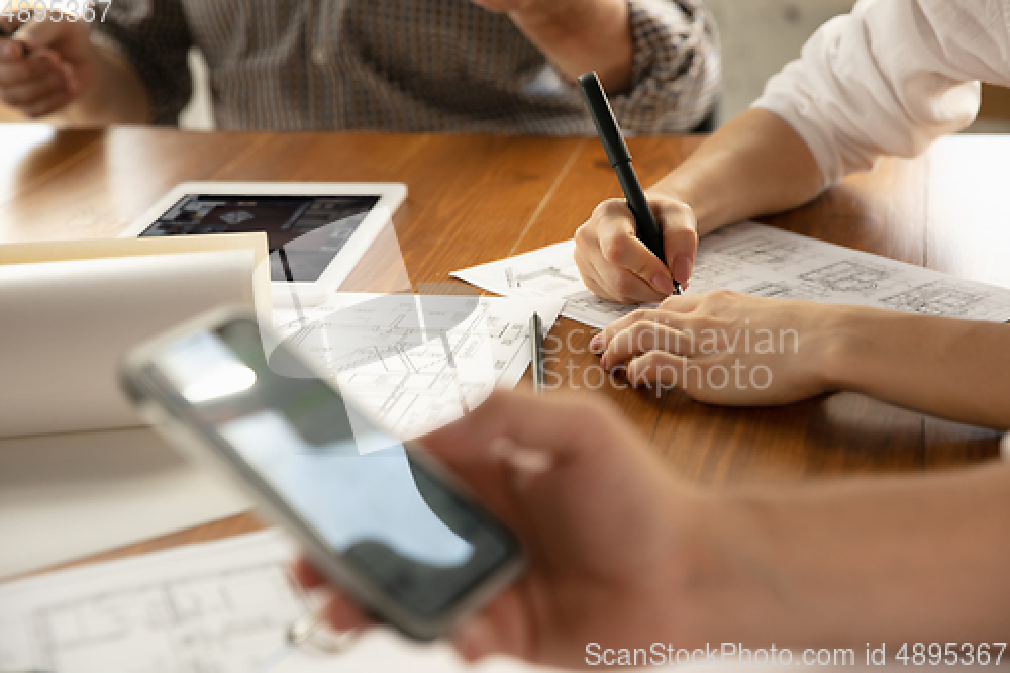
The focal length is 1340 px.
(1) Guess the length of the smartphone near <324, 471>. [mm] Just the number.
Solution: 148
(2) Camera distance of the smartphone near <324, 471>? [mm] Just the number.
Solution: 477
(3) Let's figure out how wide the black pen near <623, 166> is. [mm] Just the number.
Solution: 10
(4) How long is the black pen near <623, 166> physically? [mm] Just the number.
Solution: 136
